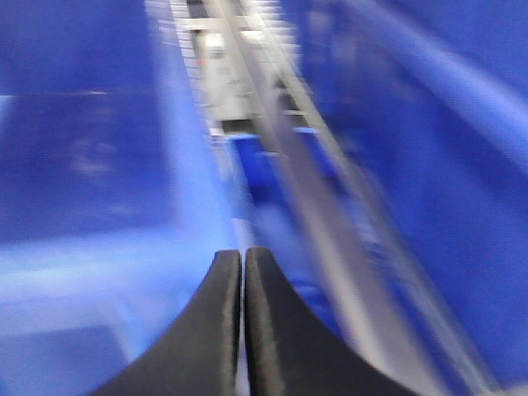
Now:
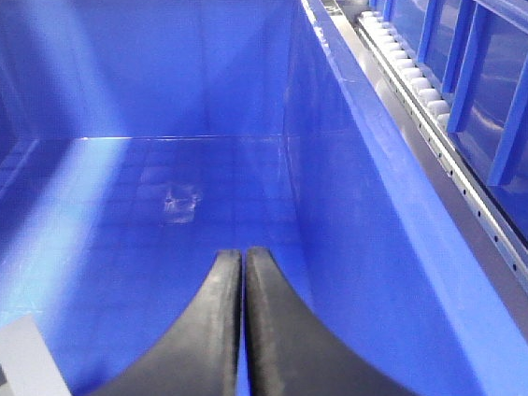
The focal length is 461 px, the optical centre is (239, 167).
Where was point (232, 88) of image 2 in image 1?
[105, 46]
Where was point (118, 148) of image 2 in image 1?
[3, 106]
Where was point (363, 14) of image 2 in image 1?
out of view
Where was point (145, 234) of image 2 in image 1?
[25, 172]
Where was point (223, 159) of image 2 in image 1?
[102, 109]
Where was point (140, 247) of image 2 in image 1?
[21, 182]
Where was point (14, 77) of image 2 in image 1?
out of view
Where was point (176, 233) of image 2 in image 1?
[53, 169]
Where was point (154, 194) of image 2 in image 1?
[36, 141]
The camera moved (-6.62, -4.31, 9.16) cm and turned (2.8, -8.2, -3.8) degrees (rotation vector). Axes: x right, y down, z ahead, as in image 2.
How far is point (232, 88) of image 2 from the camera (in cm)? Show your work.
Match in image 1: (105, 46)
Lens distortion: small
With the camera's turn undone = (105, 46) rotated by (-2.8, 8.2, 3.8) degrees = (182, 67)
Disparity in x = 182 − 232 = -50 px
Pixels from centre = 182 − 239 = -57 px
Depth = (focal length × move right − pixels from centre × move ahead) ÷ disparity = (461 × (-6.62) − (-57) × 9.16) ÷ (-50) = (-3051.82 − (-522.12)) ÷ (-50) = -2529.7 ÷ (-50) = 50.6 cm
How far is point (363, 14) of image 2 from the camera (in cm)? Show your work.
Match in image 1: out of view, so can't triangulate
Depth ≈ 88.6 cm
